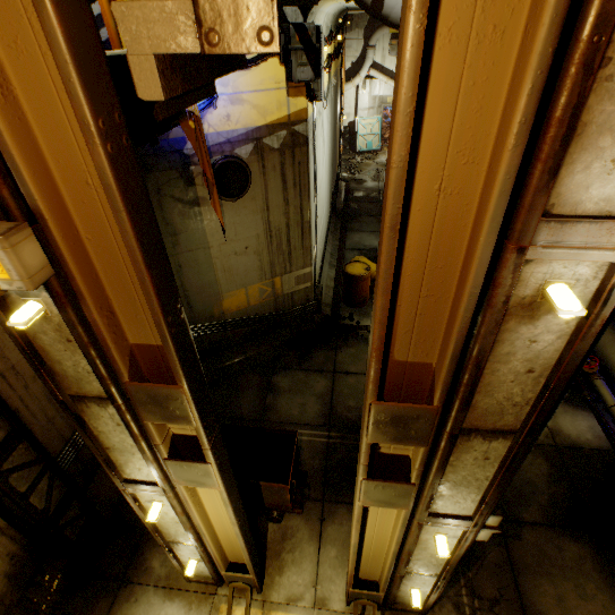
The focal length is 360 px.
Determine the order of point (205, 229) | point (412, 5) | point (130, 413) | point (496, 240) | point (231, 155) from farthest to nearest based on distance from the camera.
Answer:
1. point (205, 229)
2. point (231, 155)
3. point (130, 413)
4. point (496, 240)
5. point (412, 5)

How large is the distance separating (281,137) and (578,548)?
8.61m

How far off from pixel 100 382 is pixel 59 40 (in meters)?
2.16

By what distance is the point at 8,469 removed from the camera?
14.3 feet

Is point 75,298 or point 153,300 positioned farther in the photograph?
point 75,298

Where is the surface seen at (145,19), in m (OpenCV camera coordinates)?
(-0.89, -1.58, 1.95)

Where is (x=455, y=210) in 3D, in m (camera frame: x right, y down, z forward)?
(0.71, -0.47, 1.72)

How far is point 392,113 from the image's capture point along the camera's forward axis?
1.50 meters

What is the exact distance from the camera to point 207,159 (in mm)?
5486

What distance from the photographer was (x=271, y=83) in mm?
6136

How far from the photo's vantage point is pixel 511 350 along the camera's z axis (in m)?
2.11

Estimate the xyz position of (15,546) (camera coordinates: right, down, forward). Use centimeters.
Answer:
(-403, 329, 516)

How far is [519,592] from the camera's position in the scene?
5500mm

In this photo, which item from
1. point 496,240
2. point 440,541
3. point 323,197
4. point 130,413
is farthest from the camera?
point 323,197

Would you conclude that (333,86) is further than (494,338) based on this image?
Yes

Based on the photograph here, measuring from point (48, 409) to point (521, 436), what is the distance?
6195mm

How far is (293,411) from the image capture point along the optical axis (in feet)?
26.5

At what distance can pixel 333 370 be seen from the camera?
8.94 metres

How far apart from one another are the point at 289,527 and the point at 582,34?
7025mm

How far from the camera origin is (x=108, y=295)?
2.34 metres

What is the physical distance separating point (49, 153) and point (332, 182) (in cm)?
1374

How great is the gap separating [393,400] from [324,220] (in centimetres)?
967

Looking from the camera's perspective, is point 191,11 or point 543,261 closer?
point 543,261
